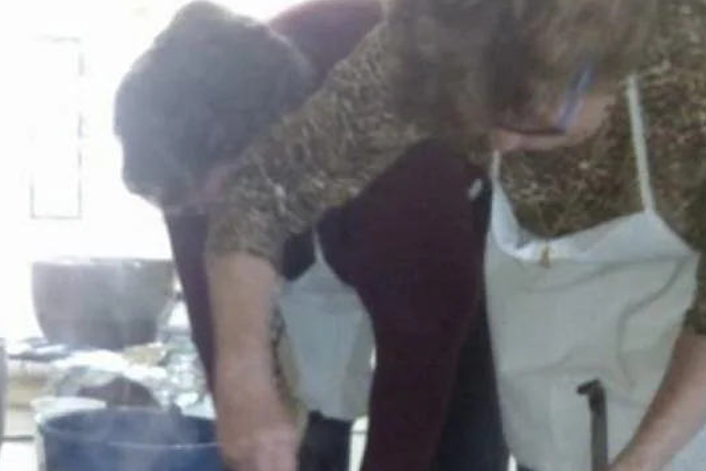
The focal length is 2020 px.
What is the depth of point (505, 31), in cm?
208.3
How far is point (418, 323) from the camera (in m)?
2.624
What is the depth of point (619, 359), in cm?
263.9
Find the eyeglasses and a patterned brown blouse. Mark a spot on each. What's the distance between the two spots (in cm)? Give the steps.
Eyeglasses: pixel (566, 109), depth ≈ 216.2 cm
Patterned brown blouse: pixel (698, 110), depth ≈ 224.5 cm
Gap across the image ≈ 16.5 cm
Depth gap = 224.5 − 216.2 = 8.3 cm
Distance = √(gap across the image² + depth gap²) = √(16.5² + 8.3²) = 18.5 cm
